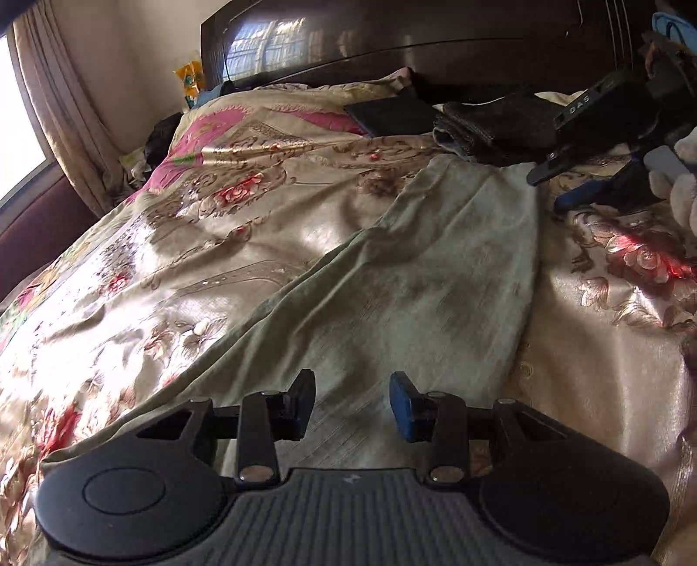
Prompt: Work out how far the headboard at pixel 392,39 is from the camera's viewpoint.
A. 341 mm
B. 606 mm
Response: B. 606 mm

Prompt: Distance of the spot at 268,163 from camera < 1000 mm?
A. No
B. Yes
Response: B. Yes

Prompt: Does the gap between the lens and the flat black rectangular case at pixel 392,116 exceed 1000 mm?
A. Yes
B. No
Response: B. No

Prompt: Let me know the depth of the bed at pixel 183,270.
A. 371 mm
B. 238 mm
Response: A. 371 mm

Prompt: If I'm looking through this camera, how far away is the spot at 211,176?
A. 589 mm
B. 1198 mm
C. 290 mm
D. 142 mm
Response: A. 589 mm

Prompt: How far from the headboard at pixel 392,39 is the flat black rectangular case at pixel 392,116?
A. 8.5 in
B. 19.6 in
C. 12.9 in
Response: C. 12.9 in

